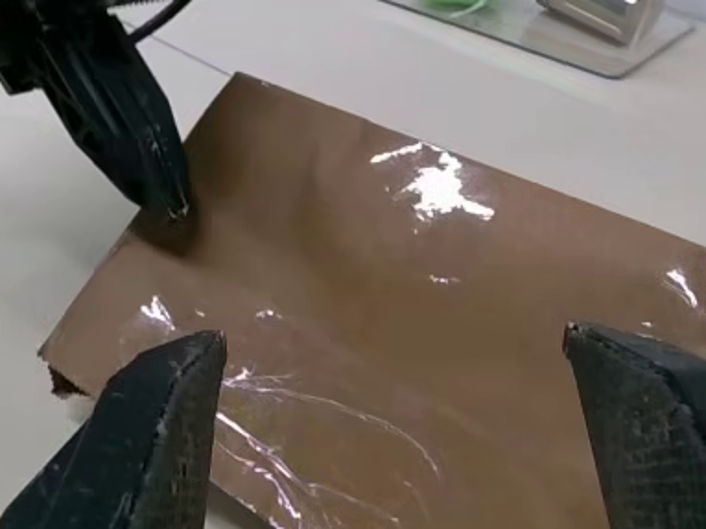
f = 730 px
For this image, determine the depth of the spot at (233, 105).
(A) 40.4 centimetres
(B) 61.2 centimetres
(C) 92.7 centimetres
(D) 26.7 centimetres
D
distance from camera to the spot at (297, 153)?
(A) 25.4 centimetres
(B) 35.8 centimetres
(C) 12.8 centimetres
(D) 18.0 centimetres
A
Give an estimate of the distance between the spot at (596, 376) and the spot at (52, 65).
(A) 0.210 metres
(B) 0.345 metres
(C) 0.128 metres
A
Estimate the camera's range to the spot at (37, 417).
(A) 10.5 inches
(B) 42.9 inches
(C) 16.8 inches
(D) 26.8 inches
A
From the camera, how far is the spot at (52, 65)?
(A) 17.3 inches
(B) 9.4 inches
B
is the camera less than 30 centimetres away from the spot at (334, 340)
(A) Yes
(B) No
A
